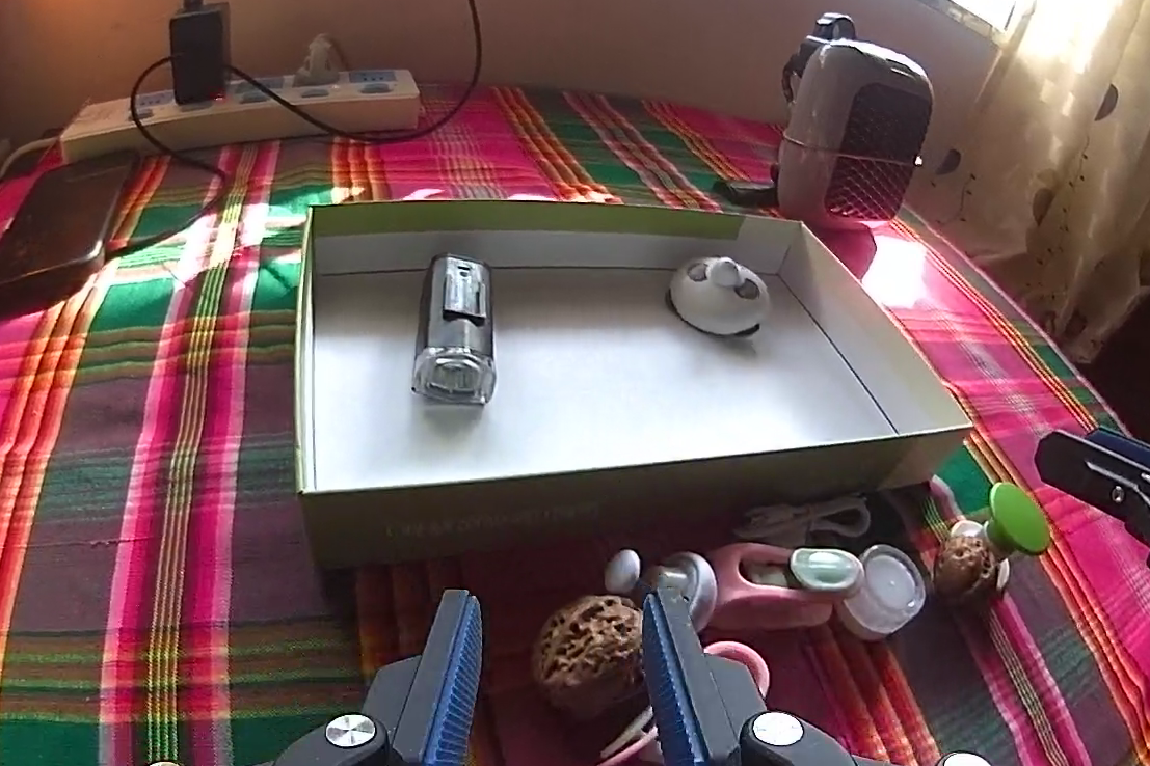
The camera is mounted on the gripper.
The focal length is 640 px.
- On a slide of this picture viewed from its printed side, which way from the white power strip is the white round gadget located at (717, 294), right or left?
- Right.
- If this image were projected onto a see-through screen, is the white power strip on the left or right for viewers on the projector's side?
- Left.
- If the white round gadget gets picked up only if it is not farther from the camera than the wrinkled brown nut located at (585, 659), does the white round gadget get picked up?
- No.
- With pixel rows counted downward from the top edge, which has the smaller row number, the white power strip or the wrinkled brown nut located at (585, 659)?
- The white power strip.
